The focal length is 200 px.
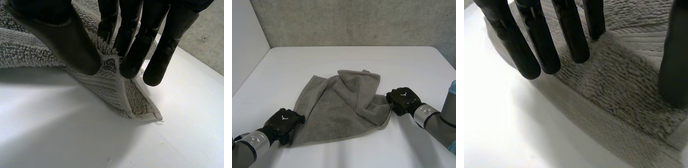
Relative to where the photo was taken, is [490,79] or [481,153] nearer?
[481,153]

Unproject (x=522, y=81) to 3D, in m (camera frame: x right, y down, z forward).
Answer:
(-0.050, -0.002, 0.192)

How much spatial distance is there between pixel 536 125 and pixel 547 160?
0.103ft

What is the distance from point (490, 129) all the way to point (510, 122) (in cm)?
1.9

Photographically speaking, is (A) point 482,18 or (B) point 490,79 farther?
(A) point 482,18

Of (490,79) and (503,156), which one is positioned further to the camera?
(490,79)

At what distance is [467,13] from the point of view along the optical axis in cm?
55.7

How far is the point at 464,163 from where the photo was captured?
0.519 ft

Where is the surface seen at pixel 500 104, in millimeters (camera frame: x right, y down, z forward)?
(-68, 19, 186)

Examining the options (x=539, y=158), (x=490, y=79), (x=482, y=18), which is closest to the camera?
(x=539, y=158)

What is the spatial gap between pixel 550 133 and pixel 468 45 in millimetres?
284

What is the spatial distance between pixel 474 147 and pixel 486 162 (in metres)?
0.025

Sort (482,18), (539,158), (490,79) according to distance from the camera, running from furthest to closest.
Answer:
(482,18) → (490,79) → (539,158)

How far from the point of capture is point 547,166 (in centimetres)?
12.3

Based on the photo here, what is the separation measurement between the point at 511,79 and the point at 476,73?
78 millimetres

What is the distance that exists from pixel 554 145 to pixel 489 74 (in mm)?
145

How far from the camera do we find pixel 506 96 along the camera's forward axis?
7.48 inches

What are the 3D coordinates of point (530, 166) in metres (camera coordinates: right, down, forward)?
(-0.029, 0.053, 0.128)

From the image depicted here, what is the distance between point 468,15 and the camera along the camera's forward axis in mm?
536

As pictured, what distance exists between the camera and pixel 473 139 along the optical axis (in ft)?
0.566

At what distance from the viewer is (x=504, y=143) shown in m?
0.152

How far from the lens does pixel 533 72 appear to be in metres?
0.130

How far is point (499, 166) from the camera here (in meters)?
0.140
